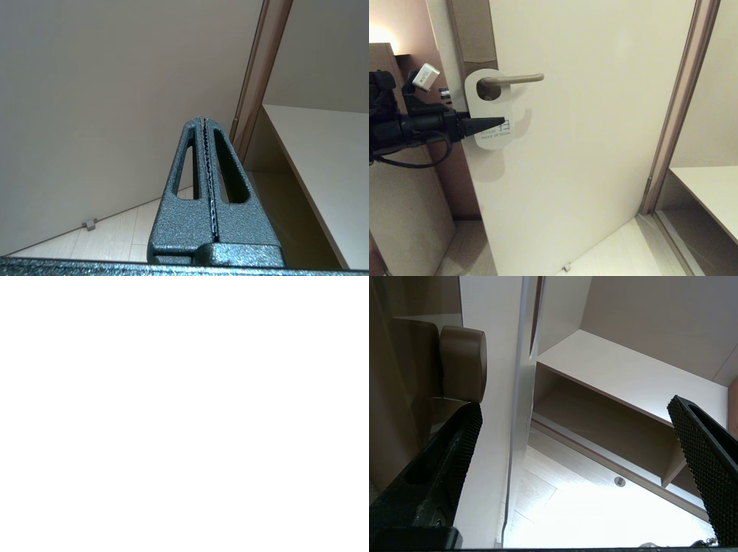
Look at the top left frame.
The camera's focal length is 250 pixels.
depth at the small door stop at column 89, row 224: 86 cm.
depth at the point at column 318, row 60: 78 cm.
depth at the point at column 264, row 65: 81 cm.
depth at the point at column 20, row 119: 58 cm.
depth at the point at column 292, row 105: 88 cm.
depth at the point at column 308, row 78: 82 cm.
